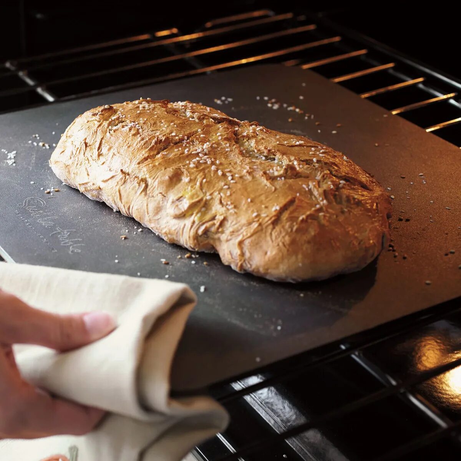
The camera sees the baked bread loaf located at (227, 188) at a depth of 732 millimetres.
